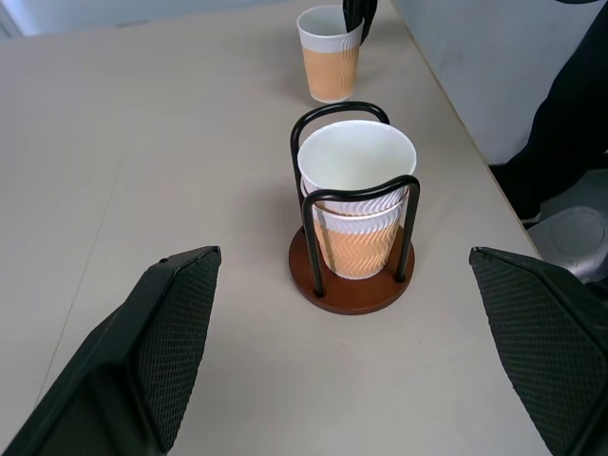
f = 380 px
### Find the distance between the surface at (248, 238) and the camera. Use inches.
12.9 in.

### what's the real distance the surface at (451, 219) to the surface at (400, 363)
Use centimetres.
The distance is about 13.7 cm.

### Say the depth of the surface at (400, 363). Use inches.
Approximately 10.3 in.

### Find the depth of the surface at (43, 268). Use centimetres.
Somewhere near 33.4 cm.

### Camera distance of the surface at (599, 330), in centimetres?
The depth is 6.2 cm.

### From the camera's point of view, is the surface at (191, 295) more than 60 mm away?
yes

